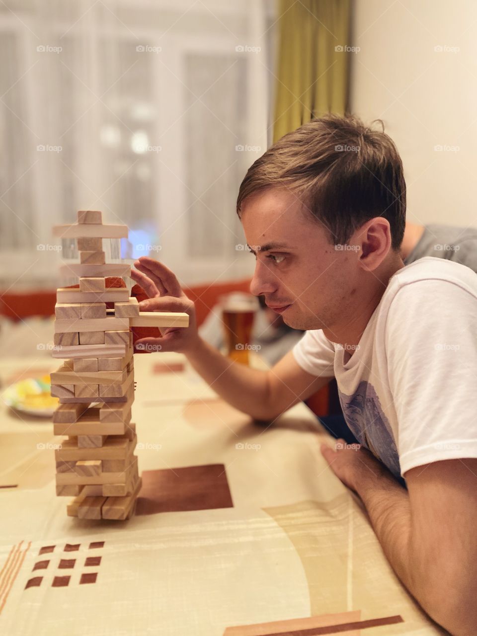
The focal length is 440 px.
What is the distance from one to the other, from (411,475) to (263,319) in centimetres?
124

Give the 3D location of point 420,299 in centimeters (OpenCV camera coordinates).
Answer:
(23, -2, 55)

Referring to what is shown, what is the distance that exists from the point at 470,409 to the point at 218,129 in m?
2.39

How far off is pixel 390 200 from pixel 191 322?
39 centimetres

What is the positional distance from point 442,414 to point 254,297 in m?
1.15

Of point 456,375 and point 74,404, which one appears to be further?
point 74,404

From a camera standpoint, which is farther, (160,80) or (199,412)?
(160,80)

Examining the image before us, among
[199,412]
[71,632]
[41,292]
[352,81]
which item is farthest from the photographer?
[41,292]

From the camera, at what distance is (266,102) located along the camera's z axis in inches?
32.4

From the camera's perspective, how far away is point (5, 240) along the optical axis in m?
2.43

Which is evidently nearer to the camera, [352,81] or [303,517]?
[303,517]

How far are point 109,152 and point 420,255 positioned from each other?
2060mm

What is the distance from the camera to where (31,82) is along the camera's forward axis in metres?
2.41

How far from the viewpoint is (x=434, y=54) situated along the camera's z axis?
0.79 metres

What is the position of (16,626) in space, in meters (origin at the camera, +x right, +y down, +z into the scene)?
(-0.23, 0.32, 0.45)

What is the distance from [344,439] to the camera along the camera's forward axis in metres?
0.90

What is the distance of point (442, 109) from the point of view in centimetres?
79

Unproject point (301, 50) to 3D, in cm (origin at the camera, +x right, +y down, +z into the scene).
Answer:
(13, -56, 92)

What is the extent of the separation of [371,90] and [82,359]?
0.70 meters

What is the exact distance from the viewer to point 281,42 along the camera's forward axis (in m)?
0.98

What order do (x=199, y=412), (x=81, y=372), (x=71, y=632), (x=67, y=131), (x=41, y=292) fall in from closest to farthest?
(x=71, y=632)
(x=81, y=372)
(x=199, y=412)
(x=41, y=292)
(x=67, y=131)

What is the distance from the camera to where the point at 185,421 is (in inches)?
38.4

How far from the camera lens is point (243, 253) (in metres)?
1.33
